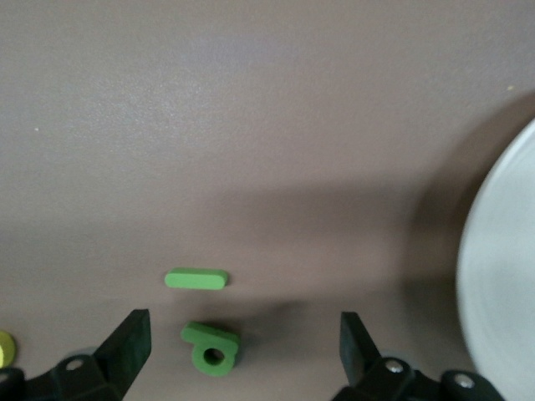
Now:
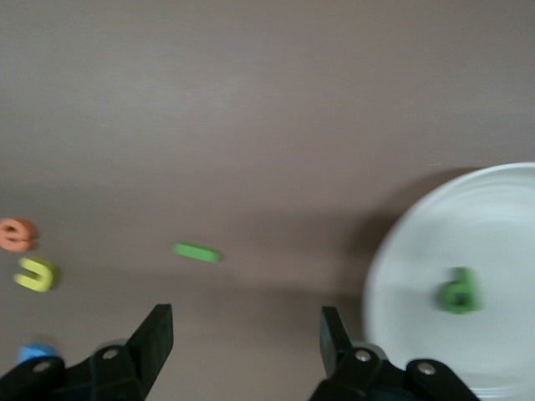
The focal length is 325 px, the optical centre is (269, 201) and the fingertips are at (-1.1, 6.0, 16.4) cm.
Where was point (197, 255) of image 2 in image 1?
[199, 284]
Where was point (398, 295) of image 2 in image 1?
[498, 282]
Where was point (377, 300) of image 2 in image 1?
[472, 294]
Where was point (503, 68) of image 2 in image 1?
out of view
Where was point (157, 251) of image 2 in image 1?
[144, 289]
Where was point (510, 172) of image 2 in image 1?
out of view
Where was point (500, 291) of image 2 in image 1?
out of view
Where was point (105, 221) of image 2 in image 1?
[64, 261]
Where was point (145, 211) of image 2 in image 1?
[115, 238]
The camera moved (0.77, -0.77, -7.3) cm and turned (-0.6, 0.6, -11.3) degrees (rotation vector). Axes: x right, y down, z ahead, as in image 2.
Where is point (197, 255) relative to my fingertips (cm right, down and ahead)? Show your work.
Same point in image 1: (199, 284)
Lens distortion: small
Without the rotation = (199, 284) rotated by (0.6, -0.6, 11.3) degrees = (181, 265)
Shift in x = 181 - 197 = -16 px
Pixels from centre = 181 - 269 = -88 px
Depth = (focal length × move right - pixels from centre × move ahead) / shift = (325 × 0.77 - (-88) × (-7.3)) / (-16) = (250.25 - 642.4) / (-16) = -392.15 / (-16) = 24.5 cm
Right of the camera = (x - centre x) × depth / focal length = (197 - 269) × 24.5 / 325 = -5.4 cm
Down from the camera = (y - centre y) × depth / focal length = (255 - 201) × 24.5 / 325 = 4.1 cm
Offset = (right, down, depth) - fingertips = (-5.4, 4.1, 24.5) - (-1.1, 6.0, 16.4) = (-4.3, -1.9, 8.1) cm
Would the fingertips close on that exact spot? no
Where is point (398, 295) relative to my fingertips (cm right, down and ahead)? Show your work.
Same point in image 1: (498, 282)
Lens distortion: small
Without the rotation = (498, 282) rotated by (0.6, -0.6, 11.3) degrees = (473, 320)
Shift in x = 473 - 398 = 75 px
Pixels from centre = 473 - 269 = 204 px
Depth = (focal length × move right - pixels from centre × move ahead) / shift = (325 × 0.77 - 204 × (-7.3)) / 75 = (250.25 - (-1489.2)) / 75 = 1739.45 / 75 = 23.2 cm
Right of the camera = (x - centre x) × depth / focal length = (398 - 269) × 23.2 / 325 = 9.2 cm
Down from the camera = (y - centre y) × depth / focal length = (295 - 201) × 23.2 / 325 = 6.7 cm
Offset = (right, down, depth) - fingertips = (9.2, 6.7, 23.2) - (-1.1, 6.0, 16.4) = (10.3, 0.7, 6.8) cm
Would the fingertips close on that exact spot? no
